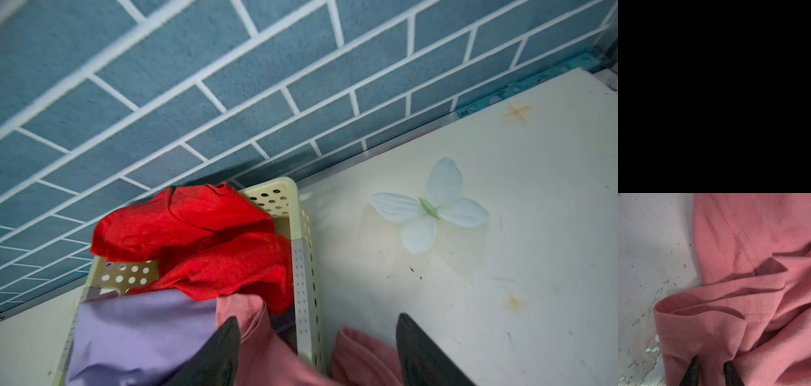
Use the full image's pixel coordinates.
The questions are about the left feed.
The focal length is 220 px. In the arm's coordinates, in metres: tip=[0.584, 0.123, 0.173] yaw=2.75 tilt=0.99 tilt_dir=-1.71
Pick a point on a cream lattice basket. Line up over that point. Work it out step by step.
Cream lattice basket: pixel (301, 267)
Spot straight below the gripper: (365, 318)
Error right in the image ≈ -0.035 m
Error up in the image ≈ 0.036 m
Image right, in the arm's axes = (cos(yaw), sin(yaw)) = (cos(2.75), sin(2.75)) = (-0.924, 0.382)
Image up, in the arm's axes = (-sin(yaw), cos(yaw)) = (-0.382, -0.924)
Move = error right * image right + error up * image up = -0.035 * (-0.924, 0.382) + 0.036 * (-0.382, -0.924) = (0.019, -0.047) m
Target = tip + move = (0.584, 0.123) + (0.019, -0.047) = (0.603, 0.076) m
Distance to move = sqrt(0.019^2 + (-0.047)^2) = 0.051 m
Lined up to begin with (within 0.02 m)? 0.051 >= 0.02, so no
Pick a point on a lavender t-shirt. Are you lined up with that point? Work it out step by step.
Lavender t-shirt: pixel (133, 333)
Spot straight below the gripper: (365, 318)
Error right in the image ≈ -0.193 m
Error up in the image ≈ -0.009 m
Image right, in the arm's axes = (cos(yaw), sin(yaw)) = (cos(2.75), sin(2.75)) = (-0.924, 0.382)
Image up, in the arm's axes = (-sin(yaw), cos(yaw)) = (-0.382, -0.924)
Move = error right * image right + error up * image up = -0.193 * (-0.924, 0.382) + (-0.009) * (-0.382, -0.924) = (0.182, -0.065) m
Target = tip + move = (0.584, 0.123) + (0.182, -0.065) = (0.766, 0.058) m
Distance to move = sqrt(0.182^2 + (-0.065)^2) = 0.193 m
Lined up (within 0.02 m)? 0.193 >= 0.02, so no
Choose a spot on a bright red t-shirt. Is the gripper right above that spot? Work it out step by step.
Bright red t-shirt: pixel (200, 234)
Spot straight below the gripper: (365, 318)
Error right in the image ≈ -0.198 m
Error up in the image ≈ 0.095 m
Image right, in the arm's axes = (cos(yaw), sin(yaw)) = (cos(2.75), sin(2.75)) = (-0.924, 0.382)
Image up, in the arm's axes = (-sin(yaw), cos(yaw)) = (-0.382, -0.924)
Move = error right * image right + error up * image up = -0.198 * (-0.924, 0.382) + 0.095 * (-0.382, -0.924) = (0.147, -0.163) m
Target = tip + move = (0.584, 0.123) + (0.147, -0.163) = (0.731, -0.040) m
Distance to move = sqrt(0.147^2 + (-0.163)^2) = 0.219 m
Lined up (within 0.02 m)? 0.219 >= 0.02, so no
